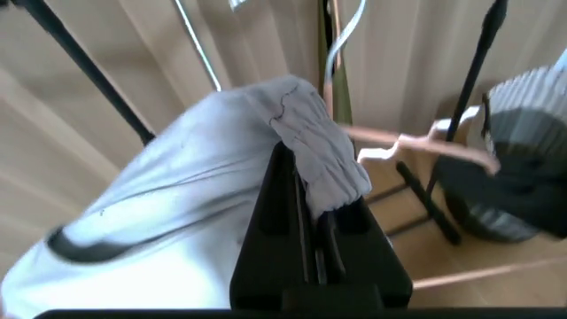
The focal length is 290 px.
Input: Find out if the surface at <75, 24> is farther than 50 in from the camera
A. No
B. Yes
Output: A
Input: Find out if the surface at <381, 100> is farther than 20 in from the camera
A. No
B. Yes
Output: B
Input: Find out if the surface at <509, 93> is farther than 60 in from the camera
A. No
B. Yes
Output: A
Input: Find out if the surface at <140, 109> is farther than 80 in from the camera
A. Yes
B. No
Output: B
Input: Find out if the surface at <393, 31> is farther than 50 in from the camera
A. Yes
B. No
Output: B
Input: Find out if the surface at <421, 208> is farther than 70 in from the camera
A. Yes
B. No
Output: B
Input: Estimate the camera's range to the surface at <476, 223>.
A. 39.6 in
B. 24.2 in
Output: A
